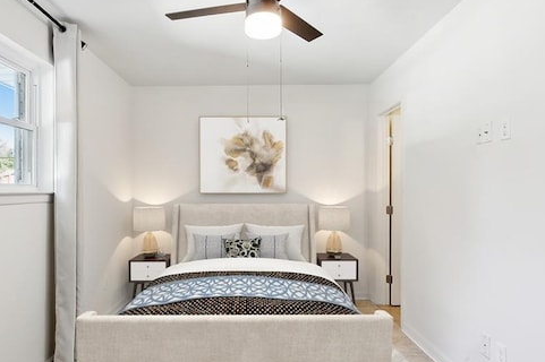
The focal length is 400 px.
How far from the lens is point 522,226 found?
206 cm

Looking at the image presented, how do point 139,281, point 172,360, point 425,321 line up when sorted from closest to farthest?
1. point 172,360
2. point 425,321
3. point 139,281

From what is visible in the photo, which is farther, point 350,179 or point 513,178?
point 350,179

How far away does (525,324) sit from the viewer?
203 centimetres

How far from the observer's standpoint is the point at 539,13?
201cm

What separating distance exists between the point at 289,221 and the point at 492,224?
86.3 inches

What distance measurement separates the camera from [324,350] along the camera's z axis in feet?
6.55

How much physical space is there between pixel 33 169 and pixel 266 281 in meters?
1.78

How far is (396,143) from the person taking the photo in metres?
4.31

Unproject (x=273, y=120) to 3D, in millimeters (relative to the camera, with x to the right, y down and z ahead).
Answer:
(5, -672, 4472)

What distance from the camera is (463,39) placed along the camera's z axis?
2.65m

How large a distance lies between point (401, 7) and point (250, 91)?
7.02ft

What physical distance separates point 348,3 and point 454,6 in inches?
27.9

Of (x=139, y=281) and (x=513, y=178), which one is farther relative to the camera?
(x=139, y=281)

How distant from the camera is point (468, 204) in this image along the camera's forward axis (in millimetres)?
2564

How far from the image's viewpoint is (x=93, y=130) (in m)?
3.33

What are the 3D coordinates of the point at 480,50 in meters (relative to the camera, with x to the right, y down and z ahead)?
(1.23, -0.77, 2.46)

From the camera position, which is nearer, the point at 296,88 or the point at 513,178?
the point at 513,178

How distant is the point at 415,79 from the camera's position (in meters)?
3.37

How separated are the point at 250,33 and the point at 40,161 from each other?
1.74 meters

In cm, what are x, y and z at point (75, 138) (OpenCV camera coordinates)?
(-141, -30, 278)

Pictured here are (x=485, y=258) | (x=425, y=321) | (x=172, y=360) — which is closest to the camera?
(x=172, y=360)

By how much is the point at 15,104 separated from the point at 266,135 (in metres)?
2.51
